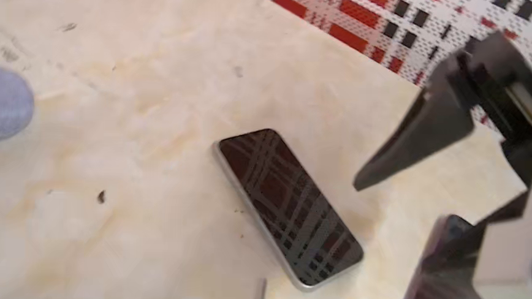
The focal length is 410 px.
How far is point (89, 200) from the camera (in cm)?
31.1
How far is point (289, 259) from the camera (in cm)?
31.5
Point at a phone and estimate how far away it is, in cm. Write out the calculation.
Pixel: (316, 246)
Endpoints: (243, 134), (334, 276)
Apparent size = sqrt((334 - 243)**2 + (276 - 134)**2) = 169 px
Physical size ~ 14.4 cm
Distance from the camera = focal length * physical size / apparent size = 410 * 14.4 / 169 = 34.9 cm
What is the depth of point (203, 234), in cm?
31.6
